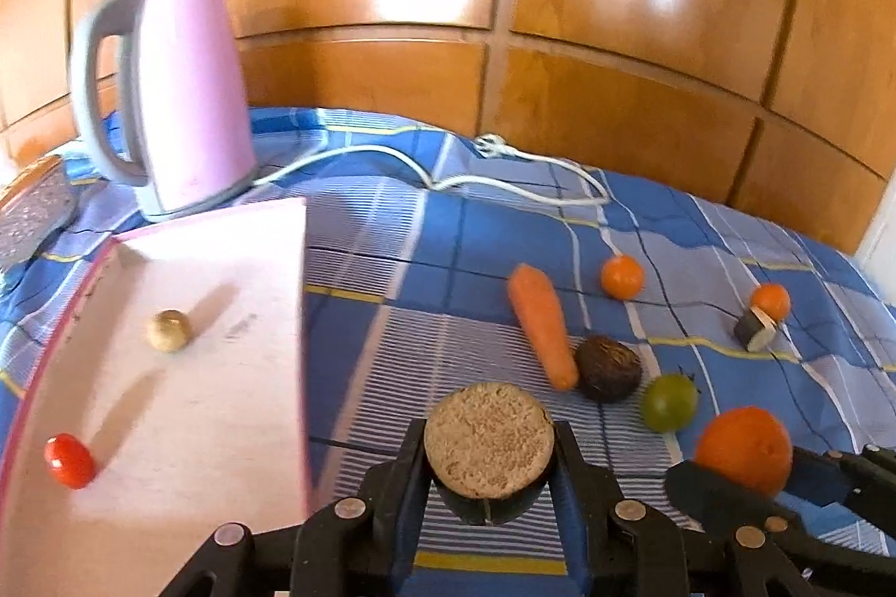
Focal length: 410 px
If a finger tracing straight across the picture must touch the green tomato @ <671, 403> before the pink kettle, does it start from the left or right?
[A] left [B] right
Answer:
[B] right
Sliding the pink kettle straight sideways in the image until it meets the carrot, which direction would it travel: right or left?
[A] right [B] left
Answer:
[A] right
